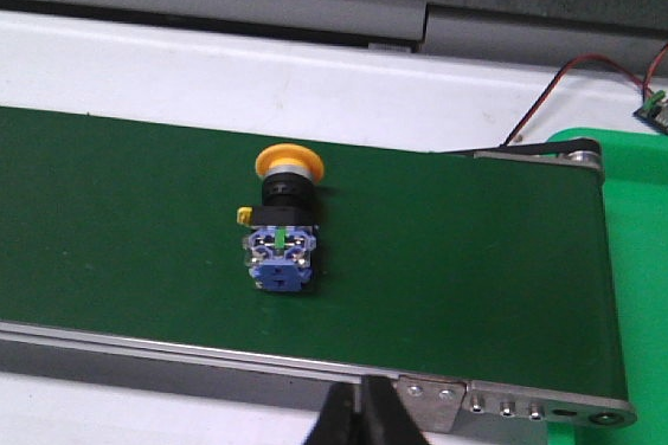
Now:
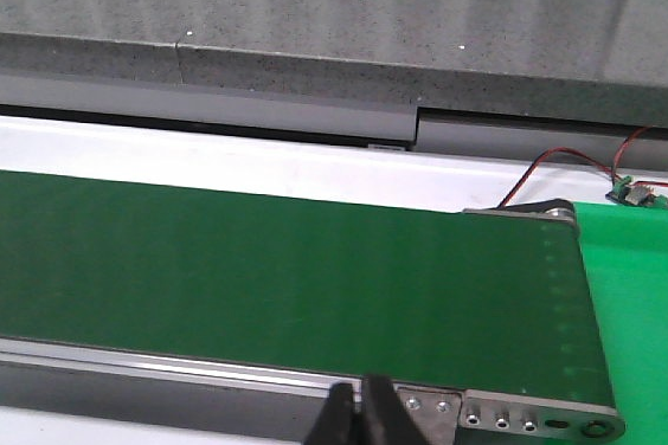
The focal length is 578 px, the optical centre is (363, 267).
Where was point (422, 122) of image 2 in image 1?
[431, 19]
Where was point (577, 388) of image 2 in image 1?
[589, 379]
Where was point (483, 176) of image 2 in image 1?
[499, 88]
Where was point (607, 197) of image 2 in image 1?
[635, 116]
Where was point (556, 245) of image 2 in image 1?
[577, 200]
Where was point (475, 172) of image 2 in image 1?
[490, 82]
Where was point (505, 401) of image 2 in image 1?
[512, 394]
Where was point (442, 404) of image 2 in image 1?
[445, 392]
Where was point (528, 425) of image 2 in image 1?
[535, 415]
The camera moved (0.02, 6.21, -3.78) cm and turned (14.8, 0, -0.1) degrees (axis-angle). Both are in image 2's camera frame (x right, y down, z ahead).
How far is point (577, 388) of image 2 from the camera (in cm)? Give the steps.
In image 1: (589, 379)
Lens distortion: small
Corrected for the turn = (589, 379) rotated by (-14.8, 0, 0.1) degrees = (609, 546)
Disparity in y = 546 - 388 = 158 px
Pixels from centre = 546 - 267 = 279 px
Depth = (focal length × move down - pixels from centre × move ahead) / disparity = (578 × 6.21 - 279 × (-3.78)) / 158 = (3589.38 - (-1054.62)) / 158 = 4644 / 158 = 29.4 cm
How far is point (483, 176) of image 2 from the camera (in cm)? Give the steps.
In image 1: (499, 88)
Lens distortion: small
Corrected for the turn = (499, 88) rotated by (-14.8, 0, 0.1) degrees = (493, 243)
Disparity in y = 243 - 176 = 67 px
Pixels from centre = 243 - 267 = -24 px
Depth = (focal length × move down - pixels from centre × move ahead) / disparity = (578 × 6.21 - (-24) × (-3.78)) / 67 = (3589.38 - 90.72) / 67 = 3498.66 / 67 = 52.2 cm
